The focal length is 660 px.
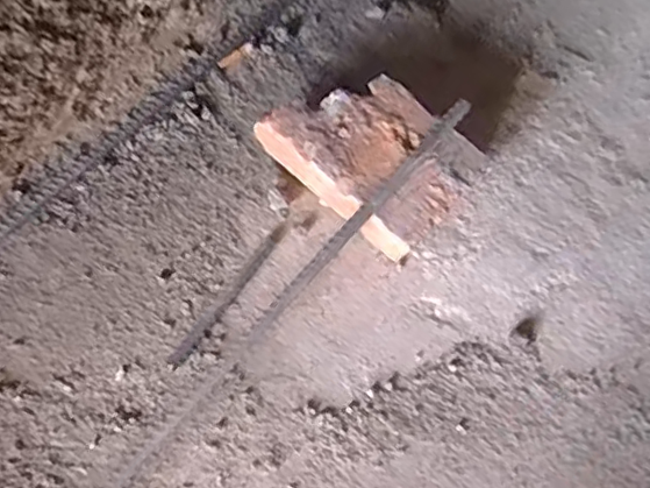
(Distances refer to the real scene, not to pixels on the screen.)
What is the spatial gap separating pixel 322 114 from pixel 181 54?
5.93 inches

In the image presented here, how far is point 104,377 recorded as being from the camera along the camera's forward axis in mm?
462

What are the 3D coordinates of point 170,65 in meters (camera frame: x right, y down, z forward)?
(-0.133, -0.153, 0.558)

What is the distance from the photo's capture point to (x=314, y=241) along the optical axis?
1.697 ft

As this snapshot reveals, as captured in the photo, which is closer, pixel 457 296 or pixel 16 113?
pixel 16 113

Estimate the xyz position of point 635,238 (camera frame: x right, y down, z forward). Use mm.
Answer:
(250, -5, 548)

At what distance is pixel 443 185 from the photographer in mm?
488

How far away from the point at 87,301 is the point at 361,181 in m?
0.220

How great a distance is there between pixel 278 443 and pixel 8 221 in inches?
10.43

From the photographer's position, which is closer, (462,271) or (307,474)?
(307,474)

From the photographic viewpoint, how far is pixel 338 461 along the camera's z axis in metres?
0.459

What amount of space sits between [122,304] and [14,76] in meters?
0.176

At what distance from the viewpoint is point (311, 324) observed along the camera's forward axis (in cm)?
49.6

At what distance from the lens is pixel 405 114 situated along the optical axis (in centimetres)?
50.5

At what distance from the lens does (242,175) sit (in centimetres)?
53.1

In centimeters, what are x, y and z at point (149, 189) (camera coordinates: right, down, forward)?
(-14.1, -4.4, 51.9)

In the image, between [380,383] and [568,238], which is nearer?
[380,383]

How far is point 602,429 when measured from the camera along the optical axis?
488mm

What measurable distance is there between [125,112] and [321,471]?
32.4 cm

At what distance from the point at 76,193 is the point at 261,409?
0.223 m

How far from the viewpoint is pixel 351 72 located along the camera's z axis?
58.5cm
